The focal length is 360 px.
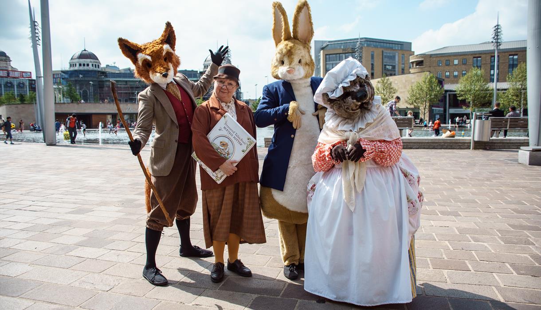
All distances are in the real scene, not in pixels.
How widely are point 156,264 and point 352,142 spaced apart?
7.35 feet

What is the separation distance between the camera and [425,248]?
3754mm

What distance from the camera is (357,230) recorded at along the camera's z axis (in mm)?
2520

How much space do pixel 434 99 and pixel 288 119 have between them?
54.0 meters

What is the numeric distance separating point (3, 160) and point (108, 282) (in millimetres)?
11836

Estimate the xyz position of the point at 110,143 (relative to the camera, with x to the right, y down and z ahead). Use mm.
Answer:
(-9032, -639, 20438)

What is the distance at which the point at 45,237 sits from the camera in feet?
14.1

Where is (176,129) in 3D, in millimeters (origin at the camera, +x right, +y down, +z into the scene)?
(-853, -232, 3291)

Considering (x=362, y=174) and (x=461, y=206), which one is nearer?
(x=362, y=174)

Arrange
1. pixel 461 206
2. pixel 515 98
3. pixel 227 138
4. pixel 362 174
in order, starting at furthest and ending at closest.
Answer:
pixel 515 98
pixel 461 206
pixel 227 138
pixel 362 174

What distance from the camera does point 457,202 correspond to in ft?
18.3

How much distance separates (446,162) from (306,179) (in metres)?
7.99

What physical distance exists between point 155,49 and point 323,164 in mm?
1866

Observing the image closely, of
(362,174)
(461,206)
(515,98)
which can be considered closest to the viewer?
(362,174)

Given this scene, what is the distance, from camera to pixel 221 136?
3.06 m

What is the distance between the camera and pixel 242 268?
325cm

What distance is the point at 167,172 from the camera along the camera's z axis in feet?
10.4

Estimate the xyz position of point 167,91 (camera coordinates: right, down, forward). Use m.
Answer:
(-0.96, -0.59, 3.35)

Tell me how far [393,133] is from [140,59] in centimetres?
228

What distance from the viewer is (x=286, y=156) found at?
10.3ft

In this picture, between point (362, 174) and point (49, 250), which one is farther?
point (49, 250)

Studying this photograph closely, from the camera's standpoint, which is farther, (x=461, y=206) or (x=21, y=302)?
(x=461, y=206)

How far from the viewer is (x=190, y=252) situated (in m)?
3.71
